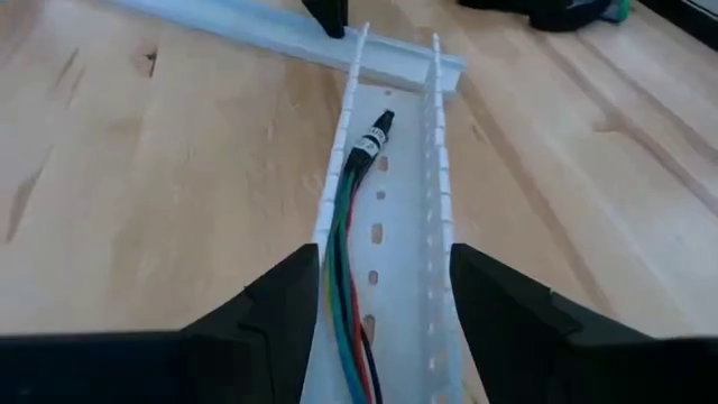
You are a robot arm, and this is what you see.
In which direction and by how much should the end effector translate sideways to align with the slotted strip at column 395, row 178 (mm)? Answer: 11 mm right.
Going 210 mm along the direction the fingers point: short of the slotted strip at column 395, row 178 still? True or false? Answer: False.
